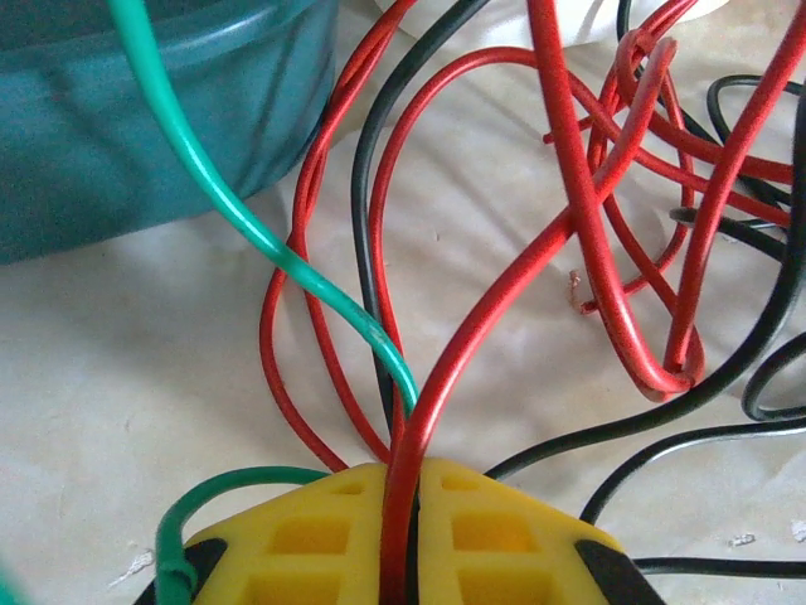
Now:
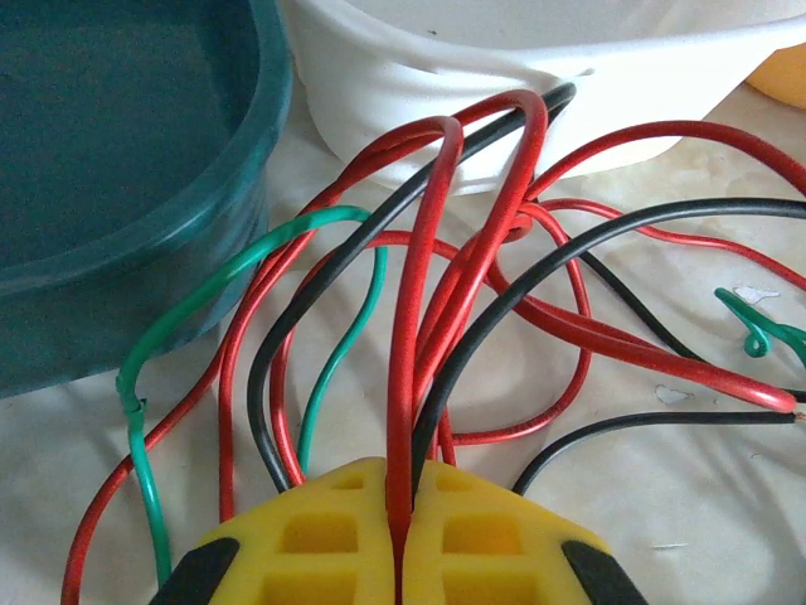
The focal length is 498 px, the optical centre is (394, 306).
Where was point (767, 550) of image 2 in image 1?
out of view
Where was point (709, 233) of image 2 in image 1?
hidden
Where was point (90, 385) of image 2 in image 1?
[172, 237]
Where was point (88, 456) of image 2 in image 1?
[179, 299]
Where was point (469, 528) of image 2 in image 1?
on the gripper
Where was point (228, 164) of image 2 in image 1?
out of view
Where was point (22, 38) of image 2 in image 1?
out of view
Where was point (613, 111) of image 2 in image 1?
out of view
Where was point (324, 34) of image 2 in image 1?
out of view
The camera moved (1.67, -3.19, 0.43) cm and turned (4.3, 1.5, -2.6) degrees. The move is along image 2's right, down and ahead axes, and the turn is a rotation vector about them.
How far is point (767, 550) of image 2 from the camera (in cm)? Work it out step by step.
Same point in image 1: out of view, so can't triangulate
Estimated depth ≈ 13.0 cm
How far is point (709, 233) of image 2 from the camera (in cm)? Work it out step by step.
Same point in image 1: hidden, so can't triangulate
Estimated depth ≈ 17.4 cm
